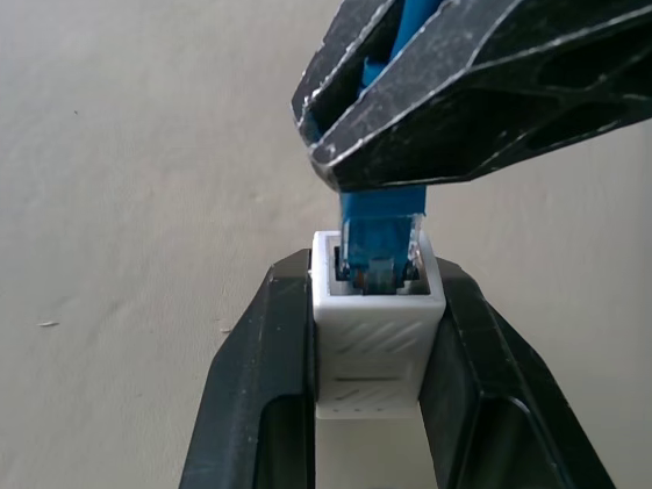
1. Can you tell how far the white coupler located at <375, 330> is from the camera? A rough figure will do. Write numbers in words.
seven centimetres
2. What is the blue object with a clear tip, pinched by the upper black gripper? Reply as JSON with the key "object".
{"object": "network cable plug"}
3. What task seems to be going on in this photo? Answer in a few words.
Plugging a cable into a coupler
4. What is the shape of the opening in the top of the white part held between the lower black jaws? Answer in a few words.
Roughly square
